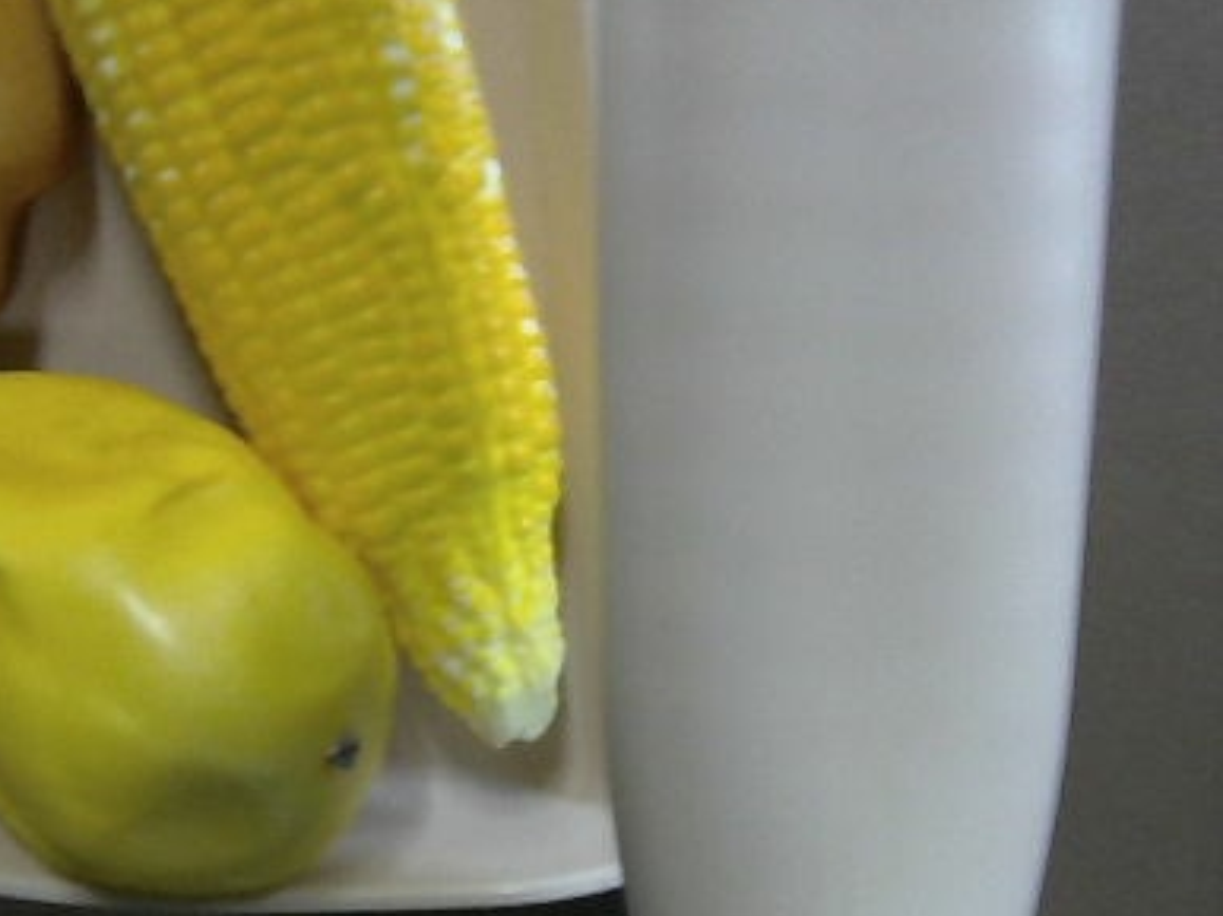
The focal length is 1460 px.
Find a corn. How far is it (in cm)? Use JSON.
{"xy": [264, 36], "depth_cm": 17.4}
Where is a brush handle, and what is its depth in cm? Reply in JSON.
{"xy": [853, 68], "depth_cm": 9.7}
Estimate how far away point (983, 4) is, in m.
0.098
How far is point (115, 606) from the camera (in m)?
0.171
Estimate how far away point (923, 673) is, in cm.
10.4
